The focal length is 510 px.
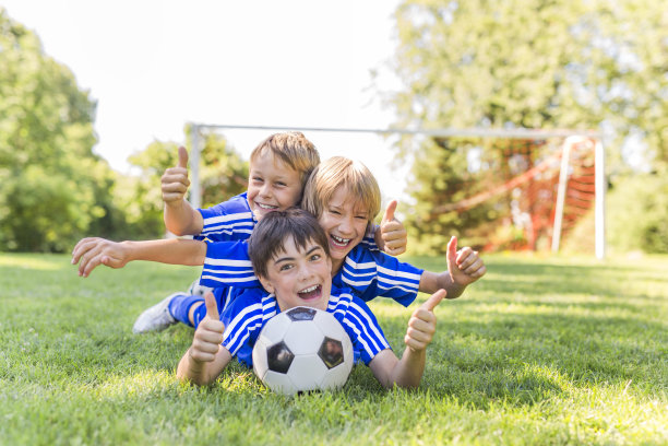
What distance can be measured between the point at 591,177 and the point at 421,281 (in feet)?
59.6

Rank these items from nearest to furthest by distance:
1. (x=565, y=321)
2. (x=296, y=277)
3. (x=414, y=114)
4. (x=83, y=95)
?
(x=296, y=277)
(x=565, y=321)
(x=414, y=114)
(x=83, y=95)

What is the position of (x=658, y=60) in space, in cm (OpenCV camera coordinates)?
(1216, -607, 1927)

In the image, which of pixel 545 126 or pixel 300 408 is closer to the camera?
pixel 300 408

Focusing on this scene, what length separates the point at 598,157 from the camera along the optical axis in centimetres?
1347

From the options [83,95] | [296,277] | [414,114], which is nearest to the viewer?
[296,277]

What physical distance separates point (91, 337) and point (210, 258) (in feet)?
4.46

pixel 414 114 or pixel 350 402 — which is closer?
pixel 350 402

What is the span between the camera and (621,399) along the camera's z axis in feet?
6.85

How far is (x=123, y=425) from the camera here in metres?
1.66

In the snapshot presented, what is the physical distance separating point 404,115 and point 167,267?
17.9 metres

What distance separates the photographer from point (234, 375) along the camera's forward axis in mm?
2418

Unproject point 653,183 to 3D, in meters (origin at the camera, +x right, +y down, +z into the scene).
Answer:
(11.70, -1.46, 18.84)

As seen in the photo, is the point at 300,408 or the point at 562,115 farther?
the point at 562,115

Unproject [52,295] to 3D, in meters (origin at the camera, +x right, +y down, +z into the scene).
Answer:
(-2.97, 0.77, 5.43)

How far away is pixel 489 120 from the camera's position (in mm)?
24578

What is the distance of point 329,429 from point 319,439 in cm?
12

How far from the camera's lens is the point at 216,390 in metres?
2.14

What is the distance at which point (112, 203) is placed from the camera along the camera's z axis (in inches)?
1304

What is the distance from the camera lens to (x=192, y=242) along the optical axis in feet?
7.99

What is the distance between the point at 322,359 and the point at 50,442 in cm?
101

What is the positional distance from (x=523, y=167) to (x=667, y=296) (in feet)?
47.7

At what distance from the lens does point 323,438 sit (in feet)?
5.36
